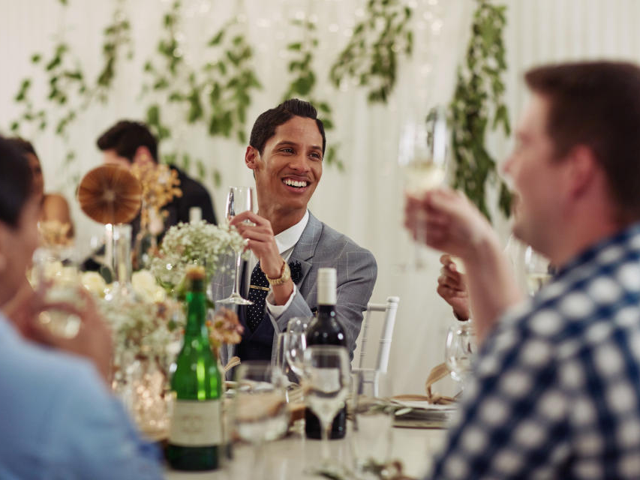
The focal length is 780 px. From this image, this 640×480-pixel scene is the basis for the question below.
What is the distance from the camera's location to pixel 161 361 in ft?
5.15

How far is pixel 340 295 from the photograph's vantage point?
2.66 m

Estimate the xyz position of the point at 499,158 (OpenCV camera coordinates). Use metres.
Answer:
(0.98, -0.44, 4.24)

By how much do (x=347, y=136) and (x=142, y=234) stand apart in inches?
72.1

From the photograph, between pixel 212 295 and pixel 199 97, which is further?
pixel 199 97

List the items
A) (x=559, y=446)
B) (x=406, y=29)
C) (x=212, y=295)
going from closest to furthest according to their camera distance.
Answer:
(x=559, y=446) → (x=212, y=295) → (x=406, y=29)

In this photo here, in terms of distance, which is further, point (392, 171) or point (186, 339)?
point (392, 171)

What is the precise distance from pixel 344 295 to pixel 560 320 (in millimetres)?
1765

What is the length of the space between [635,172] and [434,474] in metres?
0.48

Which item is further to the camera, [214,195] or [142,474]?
[214,195]

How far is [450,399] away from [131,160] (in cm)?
270

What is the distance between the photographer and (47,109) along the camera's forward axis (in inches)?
196

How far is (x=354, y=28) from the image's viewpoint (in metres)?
4.32

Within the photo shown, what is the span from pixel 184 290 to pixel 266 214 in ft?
3.81

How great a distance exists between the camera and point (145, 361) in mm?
1564

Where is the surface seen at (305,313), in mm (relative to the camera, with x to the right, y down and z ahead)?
(-43, 225, 2368)

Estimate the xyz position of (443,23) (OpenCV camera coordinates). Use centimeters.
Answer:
(68, -119, 428)

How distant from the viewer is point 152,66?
462 cm

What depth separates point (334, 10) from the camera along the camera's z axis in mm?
4378

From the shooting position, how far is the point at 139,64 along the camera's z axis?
4.72m

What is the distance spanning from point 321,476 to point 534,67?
768mm

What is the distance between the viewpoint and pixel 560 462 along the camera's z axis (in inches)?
35.0

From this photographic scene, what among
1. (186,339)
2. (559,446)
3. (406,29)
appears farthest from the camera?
(406,29)
